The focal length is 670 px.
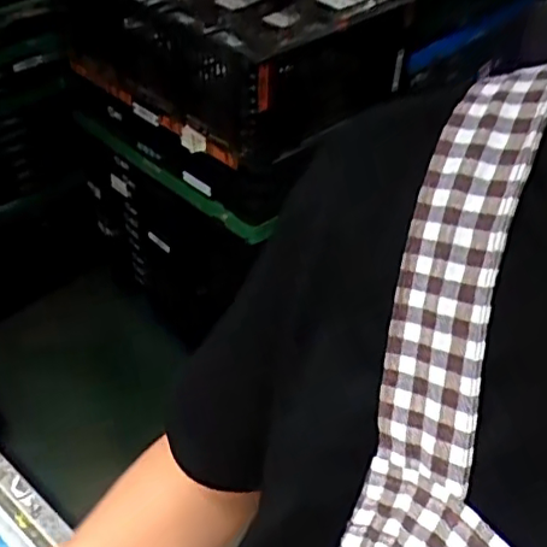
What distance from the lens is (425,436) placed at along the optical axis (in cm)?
22.7

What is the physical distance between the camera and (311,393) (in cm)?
27.0

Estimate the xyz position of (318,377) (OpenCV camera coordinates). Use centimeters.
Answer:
(1.8, 4.1, 26.5)

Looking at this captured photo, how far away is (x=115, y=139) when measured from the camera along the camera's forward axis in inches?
47.73

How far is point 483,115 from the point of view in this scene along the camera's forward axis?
23.4 centimetres

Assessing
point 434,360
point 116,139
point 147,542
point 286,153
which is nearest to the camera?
point 434,360

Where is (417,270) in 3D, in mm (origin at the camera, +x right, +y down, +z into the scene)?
(49, -1, 231)

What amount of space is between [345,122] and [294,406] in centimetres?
92.3

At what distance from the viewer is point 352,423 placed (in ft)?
0.815

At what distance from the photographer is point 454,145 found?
0.234 m

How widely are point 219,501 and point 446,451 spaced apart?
223mm

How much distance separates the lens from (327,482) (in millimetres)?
258

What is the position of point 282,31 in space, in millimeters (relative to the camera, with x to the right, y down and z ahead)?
(14, -394, 1116)

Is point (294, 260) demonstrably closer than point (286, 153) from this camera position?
No

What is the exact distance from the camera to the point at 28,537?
57.5 centimetres

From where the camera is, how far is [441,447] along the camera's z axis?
0.223 metres

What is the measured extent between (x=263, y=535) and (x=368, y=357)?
4.24 inches

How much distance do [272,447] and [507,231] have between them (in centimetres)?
14.6

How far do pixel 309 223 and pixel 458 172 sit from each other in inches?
38.72

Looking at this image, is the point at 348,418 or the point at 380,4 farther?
the point at 380,4

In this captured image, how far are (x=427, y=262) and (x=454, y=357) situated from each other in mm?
33

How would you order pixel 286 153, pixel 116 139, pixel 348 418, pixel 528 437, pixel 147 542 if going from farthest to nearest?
1. pixel 116 139
2. pixel 286 153
3. pixel 147 542
4. pixel 348 418
5. pixel 528 437

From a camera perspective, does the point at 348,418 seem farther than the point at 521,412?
Yes
